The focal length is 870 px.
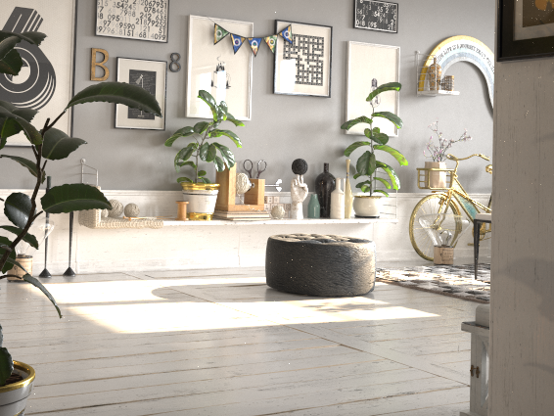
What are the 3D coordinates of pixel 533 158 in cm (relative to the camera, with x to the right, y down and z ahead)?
(73, -15, 256)

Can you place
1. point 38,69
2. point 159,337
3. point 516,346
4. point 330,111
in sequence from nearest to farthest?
1. point 516,346
2. point 159,337
3. point 38,69
4. point 330,111

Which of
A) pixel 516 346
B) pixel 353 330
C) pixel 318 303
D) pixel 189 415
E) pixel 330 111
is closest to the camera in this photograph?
pixel 516 346

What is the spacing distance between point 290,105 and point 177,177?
1199mm

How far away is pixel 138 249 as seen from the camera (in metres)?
6.45

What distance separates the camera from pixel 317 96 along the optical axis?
23.8 feet

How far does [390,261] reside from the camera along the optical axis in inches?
305

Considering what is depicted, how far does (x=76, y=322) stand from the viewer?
442 cm

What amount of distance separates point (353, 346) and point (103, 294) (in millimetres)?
1830

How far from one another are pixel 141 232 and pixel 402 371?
314cm

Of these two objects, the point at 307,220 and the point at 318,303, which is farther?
the point at 307,220

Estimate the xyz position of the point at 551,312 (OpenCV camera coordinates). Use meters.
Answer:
(0.76, 0.28, 2.53)

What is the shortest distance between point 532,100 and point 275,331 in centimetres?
224

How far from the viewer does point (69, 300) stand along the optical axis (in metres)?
5.02

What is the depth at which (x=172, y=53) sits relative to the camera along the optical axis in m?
6.49

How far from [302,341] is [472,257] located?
4.44m

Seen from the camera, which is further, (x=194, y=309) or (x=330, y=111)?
(x=330, y=111)

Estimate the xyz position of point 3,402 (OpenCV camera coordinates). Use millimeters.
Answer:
(-662, 471, 2102)

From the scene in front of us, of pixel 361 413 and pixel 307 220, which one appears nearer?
pixel 361 413

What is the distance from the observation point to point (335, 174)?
745 centimetres

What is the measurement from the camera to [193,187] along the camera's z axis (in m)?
6.36

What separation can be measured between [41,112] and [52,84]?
0.69 feet

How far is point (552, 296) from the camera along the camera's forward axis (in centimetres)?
252
